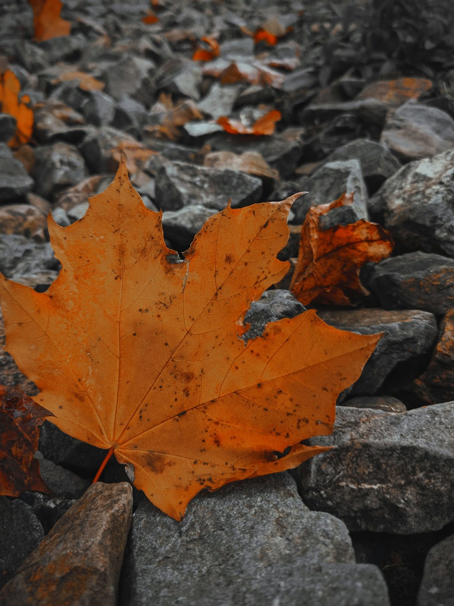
Given the leaf stem located at x=103, y=464 and the gray rock located at x=390, y=348, return the one farther from the camera.

The gray rock.

Edge to edge, how wide is the dried leaf fragment located at x=336, y=257?

0.050 m.

From this photo, how wide is the gray rock located at x=390, y=348?

0.054 m.

So how far away from us is the dried leaf fragment located at x=336, y=257 in this picture?

0.286 m.

What would you say the width of the leaf stem located at x=103, y=464 is?

0.002 m.

